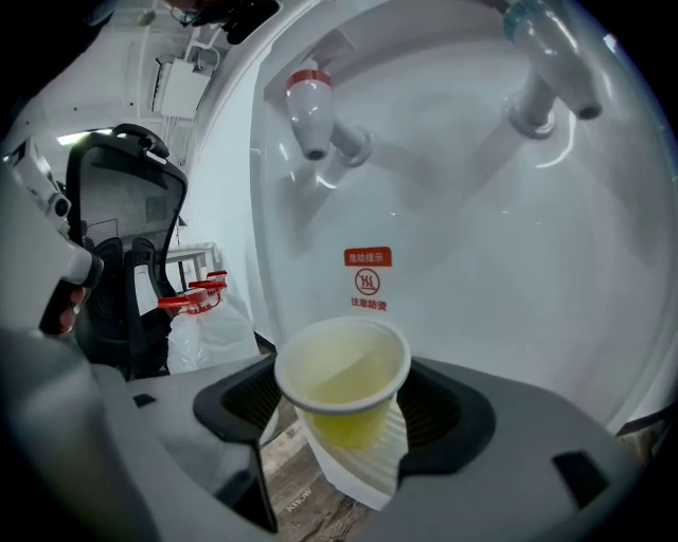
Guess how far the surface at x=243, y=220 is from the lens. 72.7 cm.
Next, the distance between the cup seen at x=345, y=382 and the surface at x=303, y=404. 5.5 cm.
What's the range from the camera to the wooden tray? Not visible.
